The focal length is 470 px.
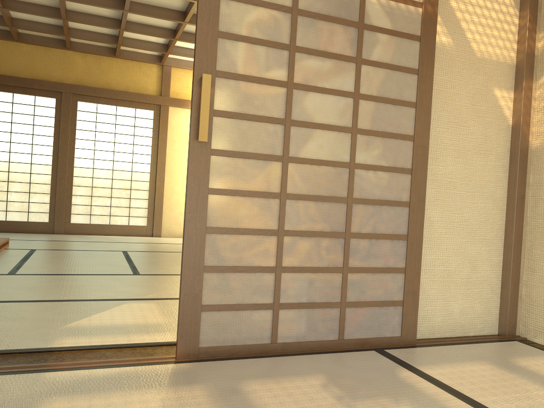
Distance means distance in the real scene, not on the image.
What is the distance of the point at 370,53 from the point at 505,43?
1061mm

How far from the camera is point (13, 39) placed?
23.2 feet

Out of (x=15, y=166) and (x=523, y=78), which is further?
(x=15, y=166)

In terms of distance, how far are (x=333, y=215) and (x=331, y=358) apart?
701mm

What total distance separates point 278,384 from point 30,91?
6.96 metres

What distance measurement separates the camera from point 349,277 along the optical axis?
2.45 metres

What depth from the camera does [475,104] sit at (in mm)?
2844

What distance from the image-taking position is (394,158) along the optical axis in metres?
2.53

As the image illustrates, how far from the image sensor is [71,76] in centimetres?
744

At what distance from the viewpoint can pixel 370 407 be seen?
5.72ft

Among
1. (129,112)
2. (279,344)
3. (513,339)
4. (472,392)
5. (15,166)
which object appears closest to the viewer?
(472,392)

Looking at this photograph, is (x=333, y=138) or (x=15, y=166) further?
(x=15, y=166)

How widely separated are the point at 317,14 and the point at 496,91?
1.31m

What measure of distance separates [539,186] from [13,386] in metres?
2.92

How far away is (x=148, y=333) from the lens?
249cm

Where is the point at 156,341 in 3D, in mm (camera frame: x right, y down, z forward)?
(-575, 689, 2356)

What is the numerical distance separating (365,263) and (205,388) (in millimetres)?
1078

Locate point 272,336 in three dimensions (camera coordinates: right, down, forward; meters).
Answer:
(0.00, 0.65, 2.30)

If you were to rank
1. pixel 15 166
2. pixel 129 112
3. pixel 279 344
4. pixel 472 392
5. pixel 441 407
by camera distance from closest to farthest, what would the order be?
pixel 441 407 → pixel 472 392 → pixel 279 344 → pixel 15 166 → pixel 129 112

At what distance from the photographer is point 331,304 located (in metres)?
2.41

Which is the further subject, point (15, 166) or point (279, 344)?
point (15, 166)

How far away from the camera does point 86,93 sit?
7464 millimetres

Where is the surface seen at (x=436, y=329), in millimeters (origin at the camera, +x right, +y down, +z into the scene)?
(977, 744, 2791)
